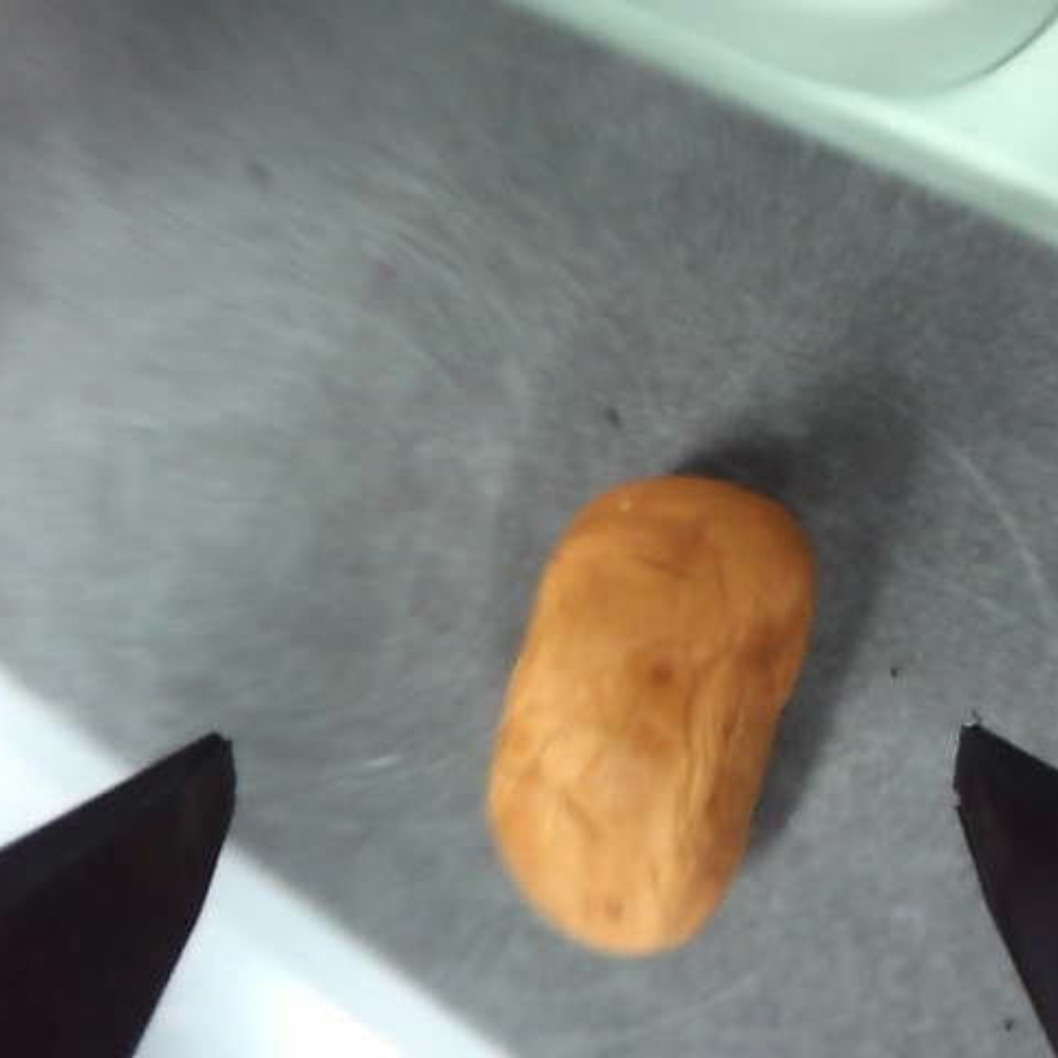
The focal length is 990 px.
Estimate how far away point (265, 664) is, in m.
0.250
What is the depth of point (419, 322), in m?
0.234
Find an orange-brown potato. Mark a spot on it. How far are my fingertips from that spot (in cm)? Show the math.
Where the fingertips would meet: pixel (598, 764), depth ≈ 12.3 cm
Orange-brown potato: pixel (657, 704), depth ≈ 16.8 cm
Forward = object depth − fingertip depth = 16.8 − 12.3 = 4.5 cm
Right of the fingertips ≈ 1.0 cm
Down from the fingertips ≈ 0.1 cm
Straight-line distance = √(forward² + right² + down²) = √(4.5² + 1.0² + 0.1²) = 4.6 cm
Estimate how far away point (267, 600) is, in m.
0.249
